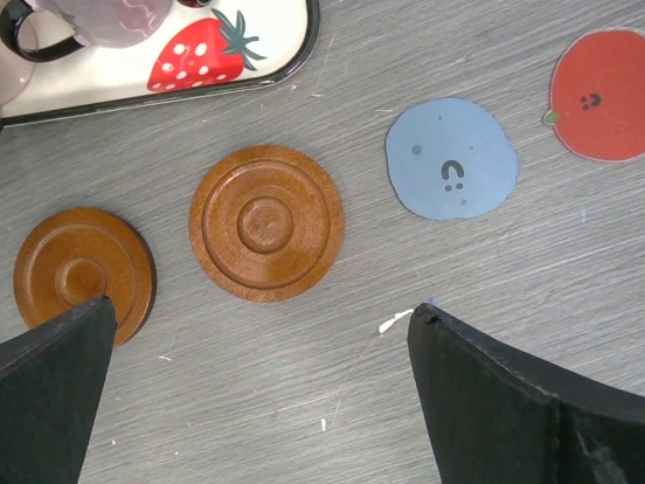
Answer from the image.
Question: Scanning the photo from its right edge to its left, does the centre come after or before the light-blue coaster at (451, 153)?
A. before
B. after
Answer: B

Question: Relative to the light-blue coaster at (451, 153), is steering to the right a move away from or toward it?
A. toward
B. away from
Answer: A

